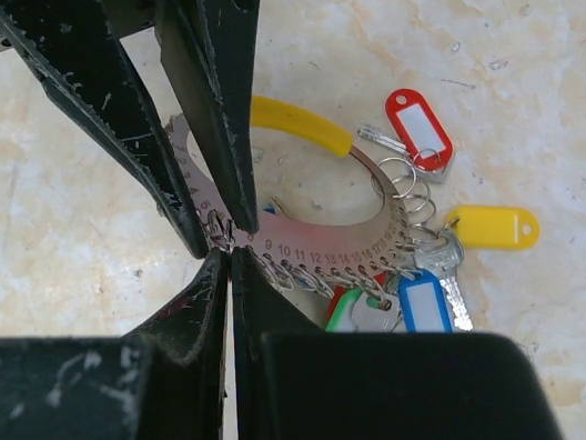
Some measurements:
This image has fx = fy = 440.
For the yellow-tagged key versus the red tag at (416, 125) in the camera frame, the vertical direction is down.
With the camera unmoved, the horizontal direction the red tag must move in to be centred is left.
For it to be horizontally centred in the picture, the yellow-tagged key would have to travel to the left.
